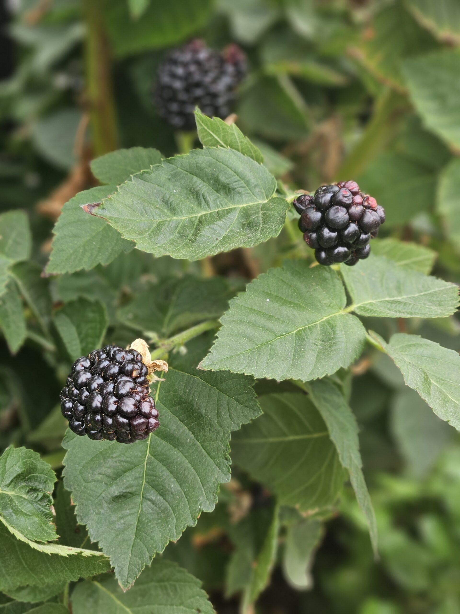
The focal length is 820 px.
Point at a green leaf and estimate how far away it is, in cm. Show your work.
Location: (161, 465)
Opposite edges: (100, 544), (230, 374)
Size in the image = sqrt((230 - 100)^2 + (544 - 374)^2) = 214 px
Actual size: about 4.9 cm
Depth = focal length * actual size / size in the image = 820 * 4.9 / 214 = 18.8 cm
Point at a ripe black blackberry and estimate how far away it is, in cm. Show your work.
Location: (110, 397)
Opposite edges: (81, 356), (140, 438)
Size in the image = sqrt((140 - 81)^2 + (438 - 356)^2) = 101 px
Actual size: about 2.2 cm
Depth = focal length * actual size / size in the image = 820 * 2.2 / 101 = 17.9 cm
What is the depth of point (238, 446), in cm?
23.2
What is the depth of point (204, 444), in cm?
18.8
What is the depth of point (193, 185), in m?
0.192
